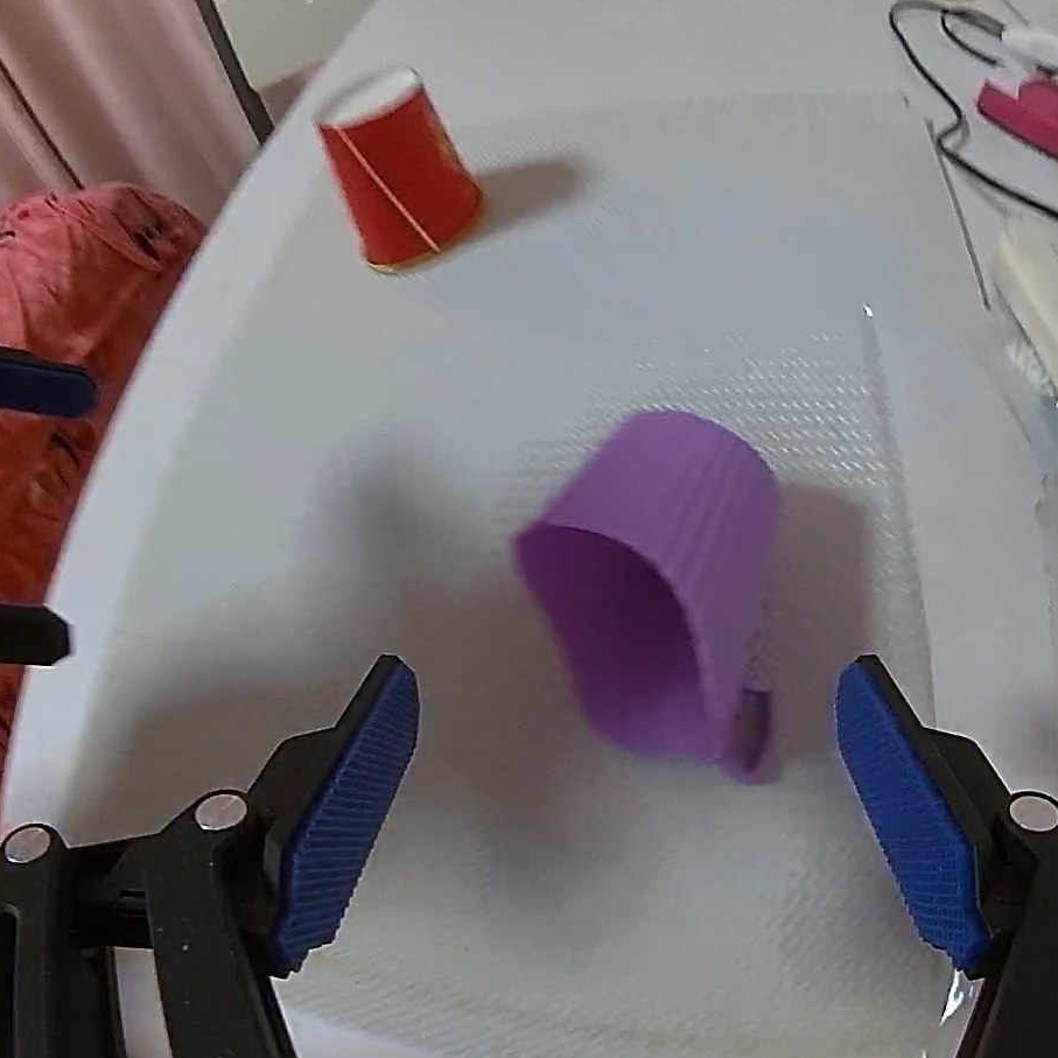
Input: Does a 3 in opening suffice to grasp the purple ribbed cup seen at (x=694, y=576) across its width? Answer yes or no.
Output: yes
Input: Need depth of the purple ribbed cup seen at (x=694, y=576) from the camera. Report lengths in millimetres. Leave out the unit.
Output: 155
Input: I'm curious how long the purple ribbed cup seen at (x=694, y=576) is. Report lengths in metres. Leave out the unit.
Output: 0.092
